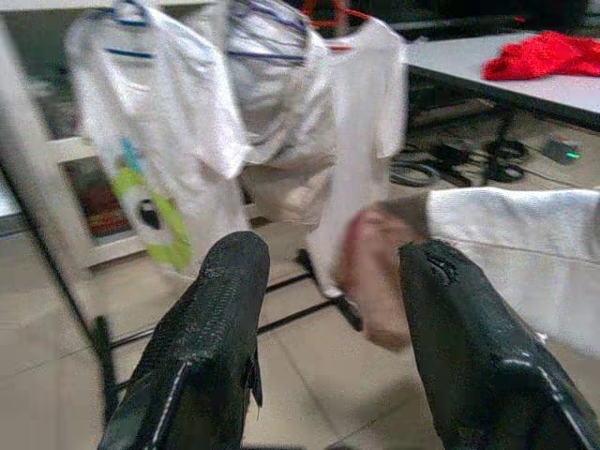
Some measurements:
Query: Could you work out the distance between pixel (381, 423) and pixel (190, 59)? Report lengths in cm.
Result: 82.1 cm
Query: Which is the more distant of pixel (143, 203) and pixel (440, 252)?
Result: pixel (143, 203)
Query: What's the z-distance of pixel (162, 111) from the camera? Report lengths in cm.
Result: 65.8 cm
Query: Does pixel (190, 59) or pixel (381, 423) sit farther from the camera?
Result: pixel (381, 423)
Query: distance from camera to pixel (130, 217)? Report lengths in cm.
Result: 84.7 cm
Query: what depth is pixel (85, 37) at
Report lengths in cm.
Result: 65.5 cm
